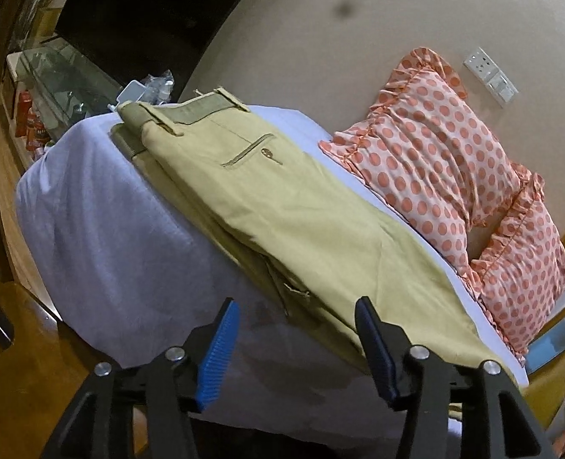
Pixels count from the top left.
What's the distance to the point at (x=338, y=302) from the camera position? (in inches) Looks like 5.5 in.
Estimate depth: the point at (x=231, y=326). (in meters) Maybe 0.101 m.
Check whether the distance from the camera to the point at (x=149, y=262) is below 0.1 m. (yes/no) no
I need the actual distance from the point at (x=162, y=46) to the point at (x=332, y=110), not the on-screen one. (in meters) Estimated: 0.524 m.
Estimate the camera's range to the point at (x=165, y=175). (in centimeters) I'd estimate 15.3 cm.
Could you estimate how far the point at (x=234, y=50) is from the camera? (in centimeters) 65.3 cm, roughly.
